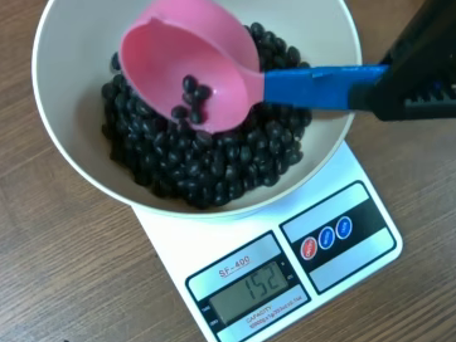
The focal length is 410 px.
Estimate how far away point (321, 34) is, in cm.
24.4
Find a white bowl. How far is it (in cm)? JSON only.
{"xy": [83, 23], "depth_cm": 22.8}
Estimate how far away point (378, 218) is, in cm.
28.8
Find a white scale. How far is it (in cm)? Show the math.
Pixel: (260, 267)
Edge pixels: (178, 288), (369, 181)
Span in pixels = √((369 − 178)² + (288 − 181)²) = 219 px
Real span ≈ 15.1 cm
Distance = focal length × real span ÷ span in pixels = 410 × 15.1 ÷ 219 = 28.3 cm
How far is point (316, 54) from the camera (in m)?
0.256
